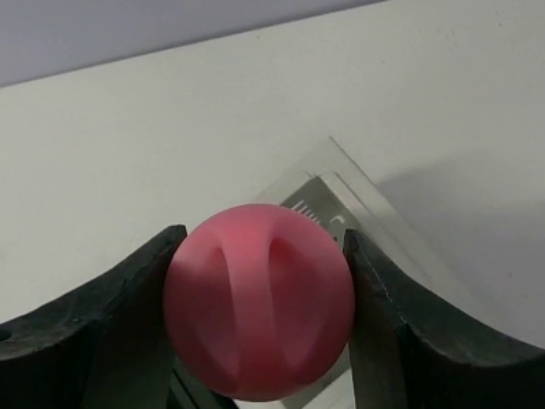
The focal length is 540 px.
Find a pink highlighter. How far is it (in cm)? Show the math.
Position in the image: (259, 296)
Opposite edges: (259, 204), (259, 400)
Size in the image = 400 − 204 = 196 px
Real size ≈ 4.3 cm
Depth = focal length × real size / size in the image = 540 × 4.3 / 196 = 11.8 cm
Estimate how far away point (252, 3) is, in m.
0.392
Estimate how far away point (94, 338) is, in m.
0.078
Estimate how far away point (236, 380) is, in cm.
11.2
